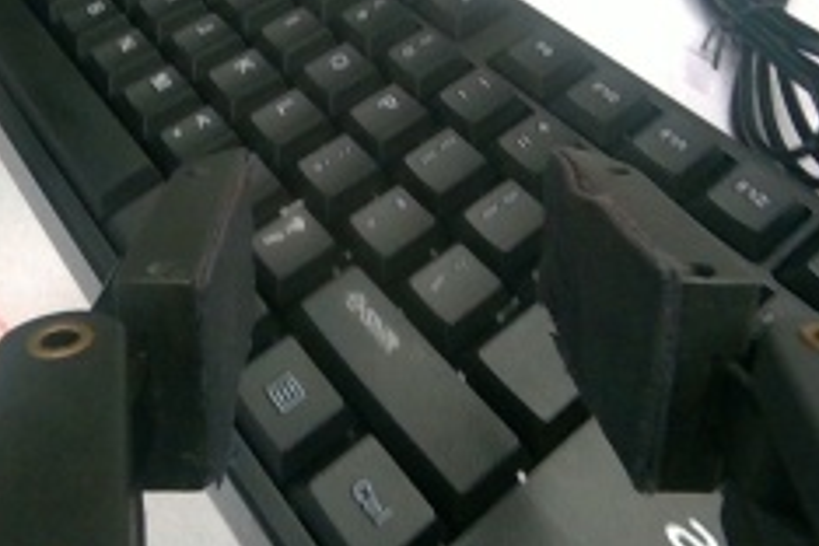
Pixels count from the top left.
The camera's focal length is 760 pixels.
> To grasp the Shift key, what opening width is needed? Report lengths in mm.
16
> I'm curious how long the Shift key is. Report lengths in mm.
47
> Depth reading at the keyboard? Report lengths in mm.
208
